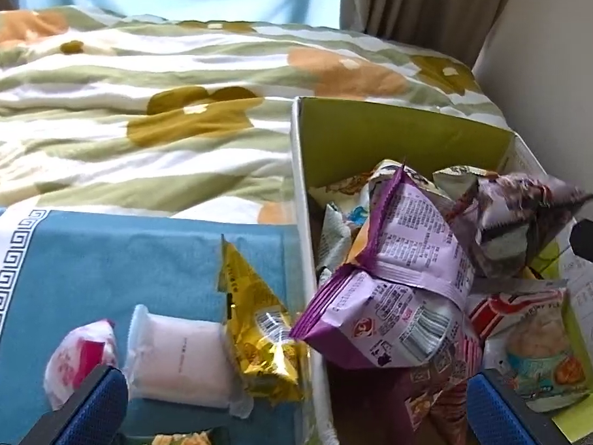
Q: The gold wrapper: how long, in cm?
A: Maybe 10.7 cm.
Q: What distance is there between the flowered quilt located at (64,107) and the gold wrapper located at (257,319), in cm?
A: Somewhere around 84.4 cm.
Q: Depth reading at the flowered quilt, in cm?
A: 79.9 cm or so.
